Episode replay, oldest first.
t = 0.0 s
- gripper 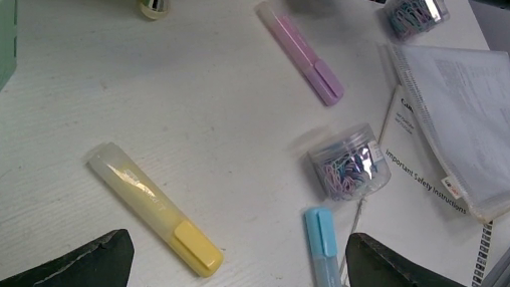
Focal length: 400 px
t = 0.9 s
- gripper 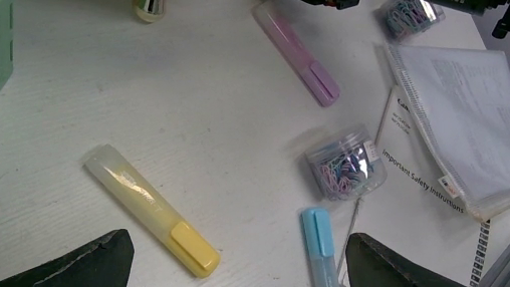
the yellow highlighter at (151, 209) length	12 centimeters
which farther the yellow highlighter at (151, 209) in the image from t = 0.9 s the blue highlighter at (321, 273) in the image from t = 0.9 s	the blue highlighter
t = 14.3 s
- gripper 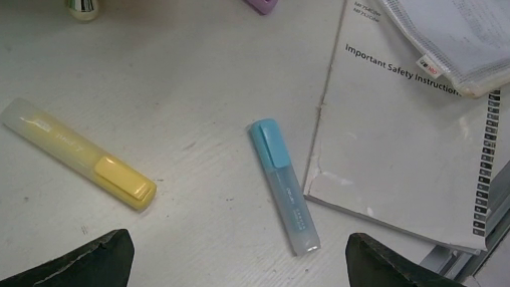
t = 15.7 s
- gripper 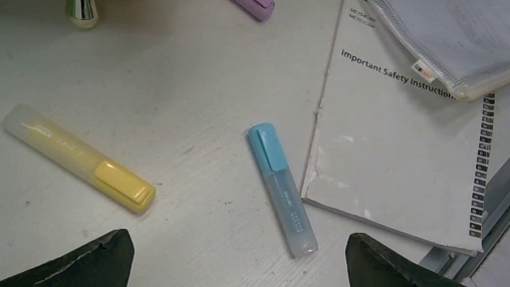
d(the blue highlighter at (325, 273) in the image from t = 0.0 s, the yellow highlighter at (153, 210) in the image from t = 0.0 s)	16 centimeters
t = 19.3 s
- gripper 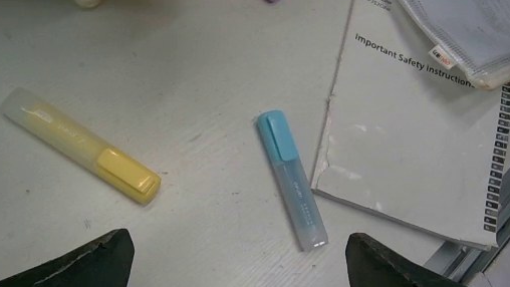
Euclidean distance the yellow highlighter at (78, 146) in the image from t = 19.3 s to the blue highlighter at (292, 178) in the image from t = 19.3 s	16 centimeters
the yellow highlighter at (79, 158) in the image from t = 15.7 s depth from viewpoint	28 centimeters
